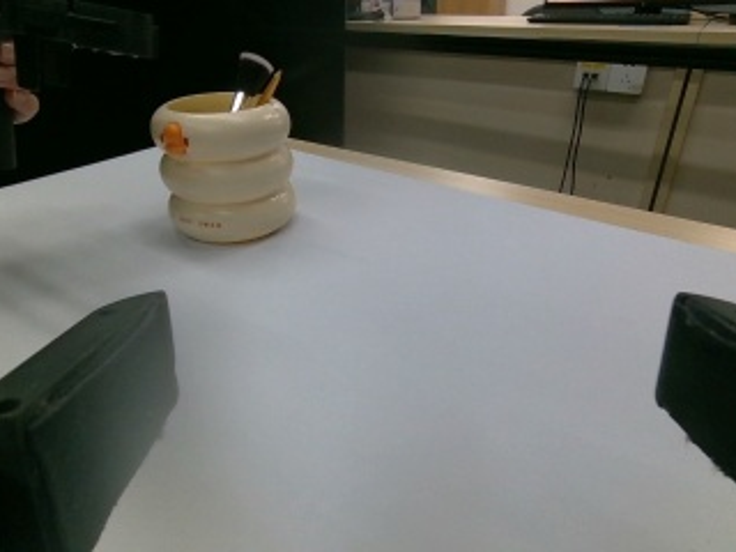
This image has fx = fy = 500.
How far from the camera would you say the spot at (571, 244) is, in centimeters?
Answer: 37.6 cm
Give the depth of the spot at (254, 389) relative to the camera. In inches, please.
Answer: 9.7 in
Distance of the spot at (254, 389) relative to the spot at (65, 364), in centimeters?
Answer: 19.0 cm
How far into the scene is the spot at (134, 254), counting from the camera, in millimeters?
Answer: 377 mm
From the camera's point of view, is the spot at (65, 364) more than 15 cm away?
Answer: no
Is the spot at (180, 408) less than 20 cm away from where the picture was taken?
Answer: no
